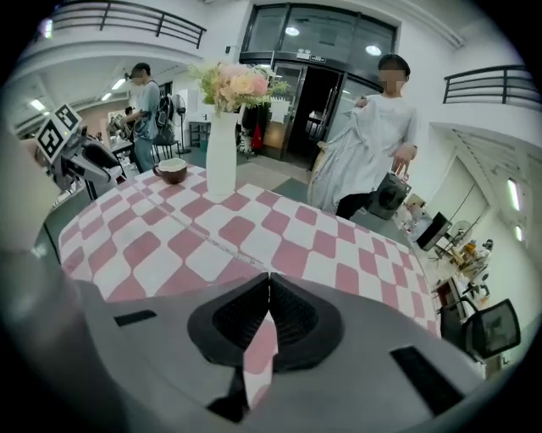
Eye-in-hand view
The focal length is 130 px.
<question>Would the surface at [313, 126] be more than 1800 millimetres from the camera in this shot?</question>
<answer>Yes.</answer>
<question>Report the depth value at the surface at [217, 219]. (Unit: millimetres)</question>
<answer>About 303 millimetres.</answer>
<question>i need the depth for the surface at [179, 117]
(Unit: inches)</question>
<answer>About 89.1 inches.</answer>
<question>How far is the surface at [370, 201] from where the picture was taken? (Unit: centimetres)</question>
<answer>About 210.6 centimetres.</answer>
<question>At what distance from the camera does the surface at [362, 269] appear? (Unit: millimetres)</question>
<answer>About 261 millimetres.</answer>
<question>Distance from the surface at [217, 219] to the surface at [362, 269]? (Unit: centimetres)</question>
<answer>About 37.7 centimetres.</answer>
